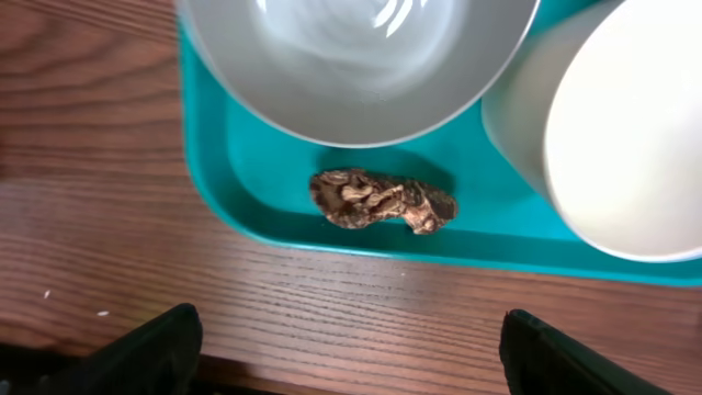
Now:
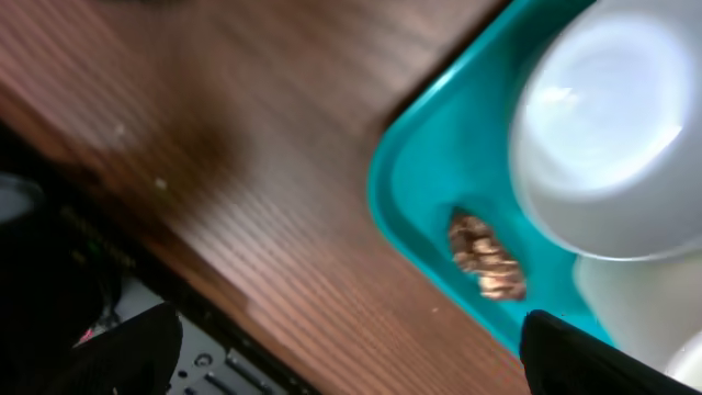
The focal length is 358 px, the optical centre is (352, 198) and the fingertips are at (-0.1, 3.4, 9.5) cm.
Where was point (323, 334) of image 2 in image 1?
[326, 356]
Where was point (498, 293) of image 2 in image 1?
[429, 223]
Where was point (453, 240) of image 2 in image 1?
[320, 207]
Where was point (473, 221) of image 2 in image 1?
[326, 176]
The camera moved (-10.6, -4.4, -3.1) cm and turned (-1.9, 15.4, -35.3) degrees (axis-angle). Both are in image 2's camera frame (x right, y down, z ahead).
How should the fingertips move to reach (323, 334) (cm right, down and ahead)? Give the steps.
Same point in image 1: (326, 356)
Lens distortion: small
Corrected for the turn = (326, 356) rotated by (1.9, -15.4, 35.3) degrees = (139, 279)
Shift in x = 139 − 323 = -184 px
Pixels from centre = 139 − 352 = -213 px
Depth = (focal length × move right − pixels from centre × move ahead) ÷ shift = (358 × (-10.6) − (-213) × (-3.1)) ÷ (-184) = (-3794.8 − 660.3) ÷ (-184) = -4455.1 ÷ (-184) = 24.2 cm
Right of the camera = (x − centre x) × depth ÷ focal length = (323 − 352) × 24.2 ÷ 358 = -2.0 cm
Down from the camera = (y − centre y) × depth ÷ focal length = (334 − 198) × 24.2 ÷ 358 = 9.2 cm
Offset = (right, down, depth) − fingertips = (-2.0, 9.2, 24.2) − (-0.1, 3.4, 9.5) = (-1.9, 5.8, 14.7) cm
Would the fingertips close on that exact spot? no
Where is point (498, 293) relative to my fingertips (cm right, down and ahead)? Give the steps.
Same point in image 1: (429, 223)
Lens distortion: small
Corrected for the turn = (429, 223) rotated by (1.9, -15.4, 35.3) degrees = (313, 222)
Shift in x = 313 − 498 = -185 px
Pixels from centre = 313 − 352 = -39 px
Depth = (focal length × move right − pixels from centre × move ahead) ÷ shift = (358 × (-10.6) − (-39) × (-3.1)) ÷ (-185) = (-3794.8 − 120.9) ÷ (-185) = -3915.7 ÷ (-185) = 21.2 cm
Right of the camera = (x − centre x) × depth ÷ focal length = (498 − 352) × 21.2 ÷ 358 = 8.6 cm
Down from the camera = (y − centre y) × depth ÷ focal length = (293 − 198) × 21.2 ÷ 358 = 5.6 cm
Offset = (right, down, depth) − fingertips = (8.6, 5.6, 21.2) − (-0.1, 3.4, 9.5) = (8.7, 2.2, 11.7) cm
Would the fingertips close on that exact spot? no
